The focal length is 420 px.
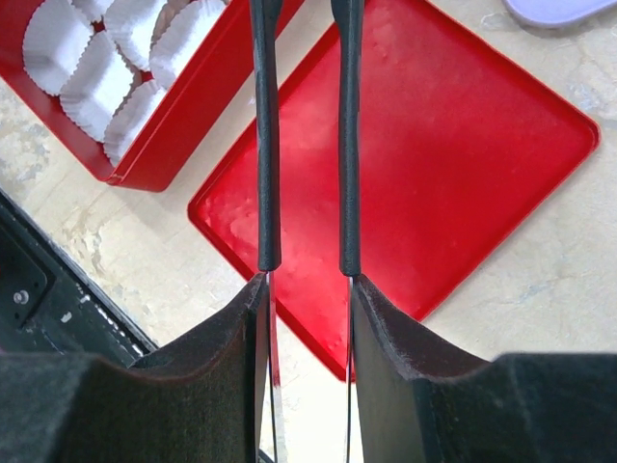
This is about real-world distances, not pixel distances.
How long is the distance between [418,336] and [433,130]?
0.244 metres

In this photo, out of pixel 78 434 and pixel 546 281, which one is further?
pixel 546 281

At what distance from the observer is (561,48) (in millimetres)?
279

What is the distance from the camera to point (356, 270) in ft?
0.443

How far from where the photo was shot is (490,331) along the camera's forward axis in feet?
0.950

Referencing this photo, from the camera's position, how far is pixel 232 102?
356mm

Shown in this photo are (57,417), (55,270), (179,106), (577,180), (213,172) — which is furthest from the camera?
(55,270)

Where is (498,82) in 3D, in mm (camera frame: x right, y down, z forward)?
(133, -104, 290)

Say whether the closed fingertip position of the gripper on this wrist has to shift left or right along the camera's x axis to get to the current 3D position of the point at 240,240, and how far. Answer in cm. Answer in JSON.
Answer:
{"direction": "left", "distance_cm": 5.7}

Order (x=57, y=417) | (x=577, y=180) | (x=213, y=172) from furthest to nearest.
1. (x=213, y=172)
2. (x=577, y=180)
3. (x=57, y=417)

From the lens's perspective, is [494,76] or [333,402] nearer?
[494,76]

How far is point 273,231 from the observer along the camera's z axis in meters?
0.131

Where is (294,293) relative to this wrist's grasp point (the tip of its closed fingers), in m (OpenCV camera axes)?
(-0.012, 0.032, 0.185)

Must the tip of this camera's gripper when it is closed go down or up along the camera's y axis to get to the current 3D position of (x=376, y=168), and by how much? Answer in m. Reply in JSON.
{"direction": "up", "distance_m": 0.065}

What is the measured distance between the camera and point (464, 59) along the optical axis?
297mm

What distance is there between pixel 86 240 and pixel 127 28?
19.9 cm

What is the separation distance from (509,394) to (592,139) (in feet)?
0.984

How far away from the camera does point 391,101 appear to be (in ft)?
1.027

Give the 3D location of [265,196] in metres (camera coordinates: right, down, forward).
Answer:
(-0.013, -0.011, 0.130)

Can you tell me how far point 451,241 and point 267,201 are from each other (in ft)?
0.669

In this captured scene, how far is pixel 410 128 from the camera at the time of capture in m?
0.308

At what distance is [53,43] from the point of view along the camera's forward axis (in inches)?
16.05

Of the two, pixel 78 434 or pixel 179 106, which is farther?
pixel 179 106

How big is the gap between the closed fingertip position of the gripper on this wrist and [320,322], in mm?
186

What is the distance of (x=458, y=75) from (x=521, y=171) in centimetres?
8.1

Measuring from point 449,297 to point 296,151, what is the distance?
0.528 feet

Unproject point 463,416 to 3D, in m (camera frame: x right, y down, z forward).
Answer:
(0.016, 0.019, 0.043)
